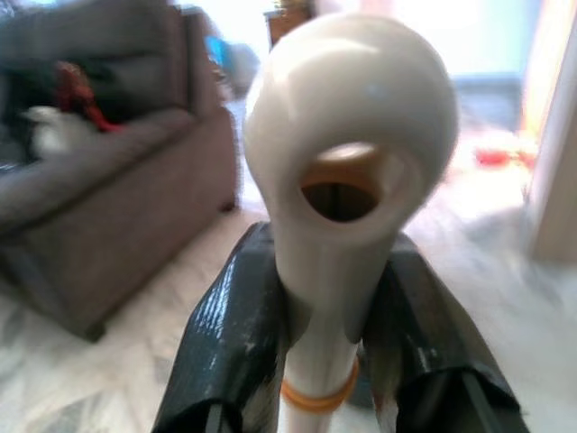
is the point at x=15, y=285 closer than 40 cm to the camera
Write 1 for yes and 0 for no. 0
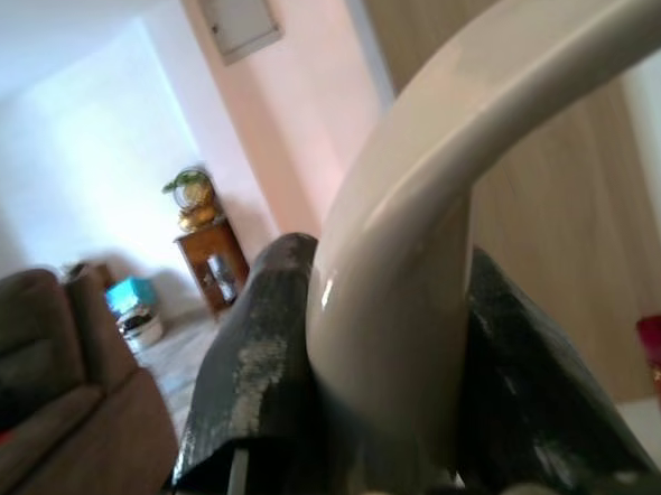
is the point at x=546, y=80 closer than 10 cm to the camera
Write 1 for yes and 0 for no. 1
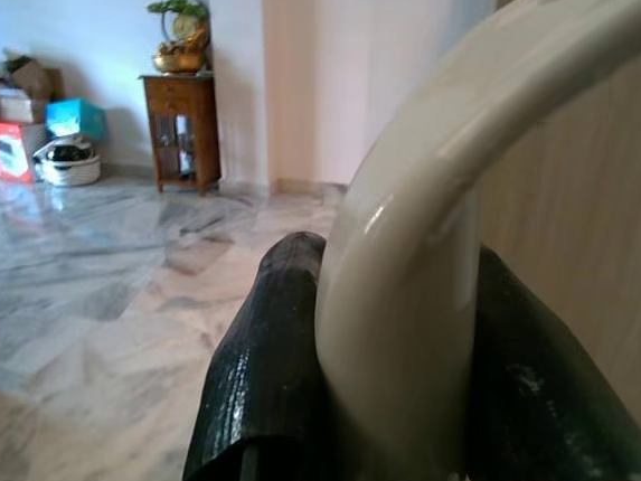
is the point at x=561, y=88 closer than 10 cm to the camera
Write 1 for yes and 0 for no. 1
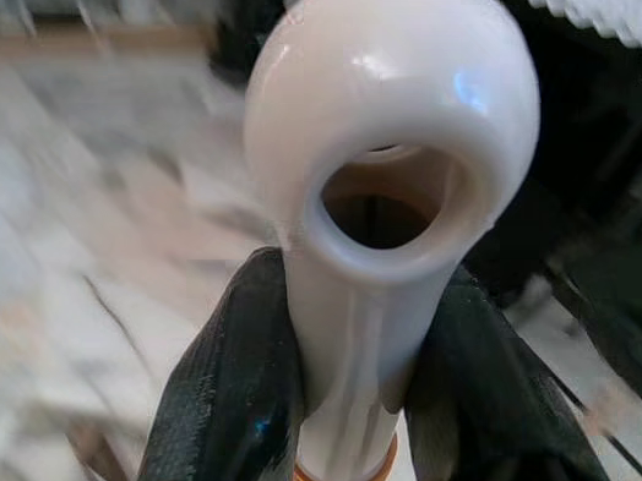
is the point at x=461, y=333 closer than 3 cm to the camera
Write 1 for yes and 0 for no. 0
